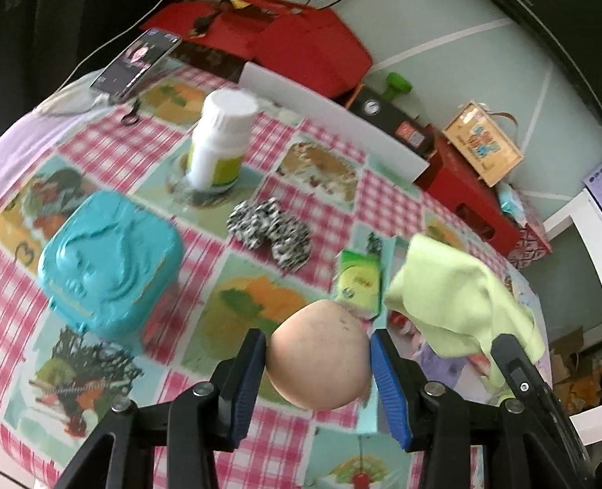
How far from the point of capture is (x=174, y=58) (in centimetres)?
55.7

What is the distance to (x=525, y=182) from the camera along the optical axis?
70.7cm

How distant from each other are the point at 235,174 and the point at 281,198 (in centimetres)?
6.8

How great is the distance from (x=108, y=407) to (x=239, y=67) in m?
0.679

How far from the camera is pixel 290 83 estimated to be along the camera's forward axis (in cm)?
46.0

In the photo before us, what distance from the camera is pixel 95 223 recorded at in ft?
0.433

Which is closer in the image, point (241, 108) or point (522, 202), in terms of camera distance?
point (241, 108)

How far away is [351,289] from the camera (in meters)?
0.264

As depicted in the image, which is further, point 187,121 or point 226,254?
point 187,121

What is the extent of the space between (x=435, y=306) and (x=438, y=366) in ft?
0.316

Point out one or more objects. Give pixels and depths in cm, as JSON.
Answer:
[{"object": "peach-coloured squashy ball", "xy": [319, 354], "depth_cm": 10.1}, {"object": "teal box", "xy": [108, 265], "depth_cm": 12.4}, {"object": "pink gingham tablecloth", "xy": [270, 453], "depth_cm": 17.3}, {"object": "white bottle", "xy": [222, 140], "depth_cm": 23.6}]

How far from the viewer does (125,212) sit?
0.478 feet

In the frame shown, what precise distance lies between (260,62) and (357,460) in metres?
0.615

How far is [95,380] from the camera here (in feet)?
0.493

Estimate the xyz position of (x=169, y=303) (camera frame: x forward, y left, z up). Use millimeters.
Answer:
(195, 102, -43)

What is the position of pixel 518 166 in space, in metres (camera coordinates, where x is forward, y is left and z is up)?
(0.685, -0.699, 0.270)

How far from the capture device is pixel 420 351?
0.830ft
